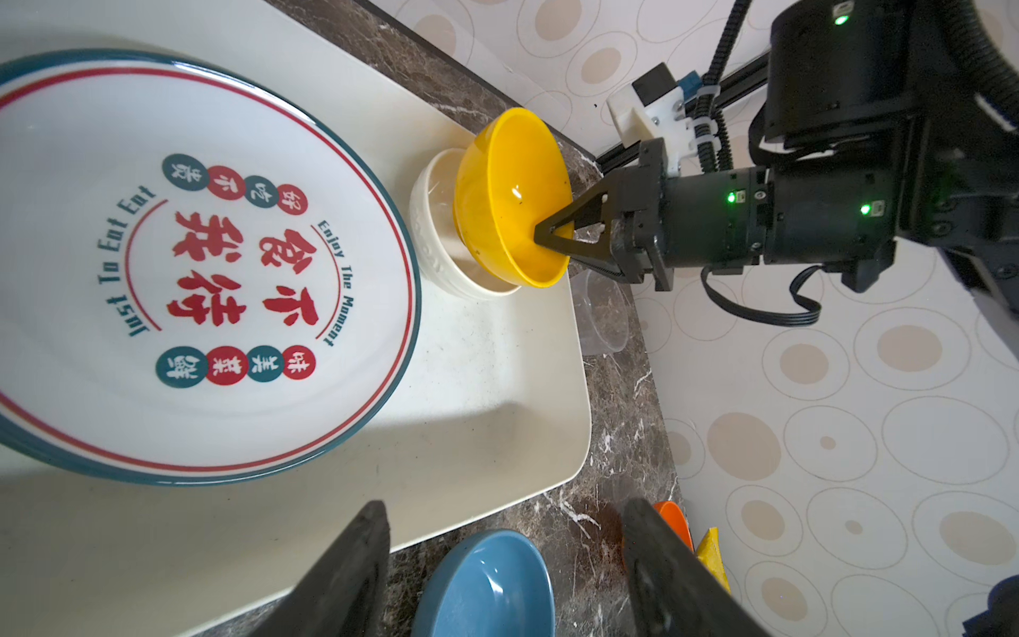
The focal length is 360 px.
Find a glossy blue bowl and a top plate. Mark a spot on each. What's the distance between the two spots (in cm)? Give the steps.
Glossy blue bowl: pixel (486, 595), depth ≈ 27.5 cm
Top plate: pixel (210, 286), depth ≈ 18.2 cm
Difference in the image plane ≈ 25.4 cm
Depth difference = 27.5 - 18.2 = 9.3 cm
Straight-line distance = √(difference in the image plane² + depth difference²) = √(25.4² + 9.3²) = 27.0 cm
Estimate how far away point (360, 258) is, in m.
0.245
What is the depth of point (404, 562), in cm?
24.4
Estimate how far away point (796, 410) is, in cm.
55.7
